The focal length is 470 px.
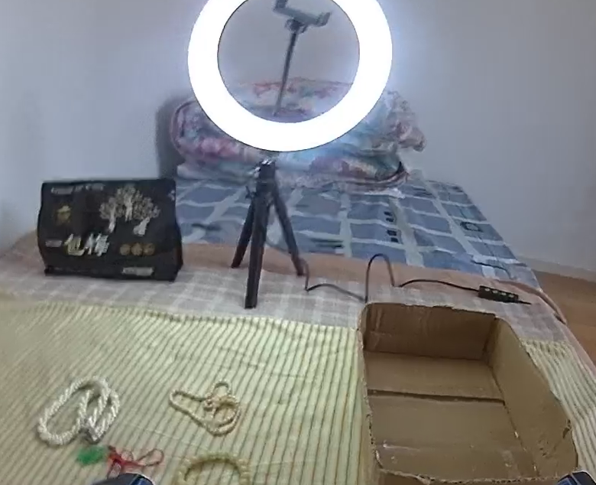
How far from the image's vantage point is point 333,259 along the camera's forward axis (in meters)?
0.803

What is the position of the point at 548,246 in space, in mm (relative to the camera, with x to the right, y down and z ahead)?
(1053, -18, 1807)

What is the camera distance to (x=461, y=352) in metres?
0.511

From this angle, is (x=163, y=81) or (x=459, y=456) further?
(x=163, y=81)

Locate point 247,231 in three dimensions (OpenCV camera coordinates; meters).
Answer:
(-0.077, -0.018, 0.716)

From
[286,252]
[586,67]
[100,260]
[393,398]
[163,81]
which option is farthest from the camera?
[586,67]

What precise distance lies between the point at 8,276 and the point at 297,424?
559 mm

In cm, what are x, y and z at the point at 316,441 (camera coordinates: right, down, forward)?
(1.4, 17.1, 38.1)

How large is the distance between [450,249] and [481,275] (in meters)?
0.143

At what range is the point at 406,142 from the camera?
1.315 metres

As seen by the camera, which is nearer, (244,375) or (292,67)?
(244,375)

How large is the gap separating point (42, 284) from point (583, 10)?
196.0cm

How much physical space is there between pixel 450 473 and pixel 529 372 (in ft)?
0.464

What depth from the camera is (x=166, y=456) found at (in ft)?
1.161

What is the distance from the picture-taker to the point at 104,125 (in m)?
1.053

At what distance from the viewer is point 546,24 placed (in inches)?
59.67

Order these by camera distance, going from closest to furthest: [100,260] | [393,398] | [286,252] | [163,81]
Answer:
[393,398] → [100,260] → [286,252] → [163,81]

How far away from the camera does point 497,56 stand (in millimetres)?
1605

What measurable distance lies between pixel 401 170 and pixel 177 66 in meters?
0.780

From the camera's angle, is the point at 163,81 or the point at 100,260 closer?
the point at 100,260

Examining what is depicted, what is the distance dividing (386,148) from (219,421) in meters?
1.071

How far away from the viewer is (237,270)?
2.422 feet

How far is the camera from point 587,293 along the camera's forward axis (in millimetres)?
1668
